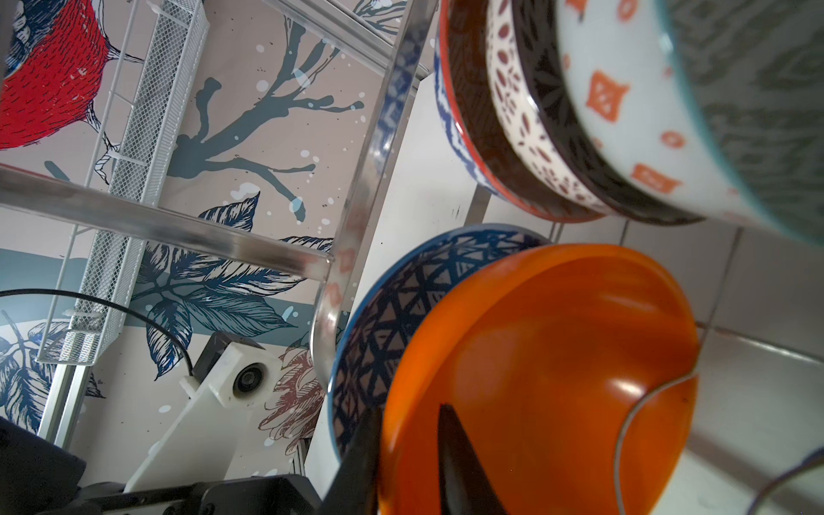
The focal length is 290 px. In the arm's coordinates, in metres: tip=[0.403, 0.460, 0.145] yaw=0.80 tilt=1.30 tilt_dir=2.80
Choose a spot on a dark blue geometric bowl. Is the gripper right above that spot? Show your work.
Dark blue geometric bowl: at (367, 337)
Going straight down, the gripper lands at: (480, 424)
Gap right in the image ≈ -0.001 m
Gap up in the image ≈ 0.023 m
Image right, in the arm's axes = (cos(yaw), sin(yaw)) = (cos(0.80), sin(0.80)) = (0.697, 0.717)
Image up, in the arm's axes = (-sin(yaw), cos(yaw)) = (-0.717, 0.697)
Move = gap right * image right + gap up * image up = -0.001 * (0.697, 0.717) + 0.023 * (-0.717, 0.697) = (-0.017, 0.015) m
Goal = tip + move = (0.403, 0.460) + (-0.017, 0.015) = (0.386, 0.475) m
Length of the move = sqrt((-0.017)^2 + 0.015^2) = 0.023 m
Lined up (within 0.02 m)? 0.023 >= 0.02, so no
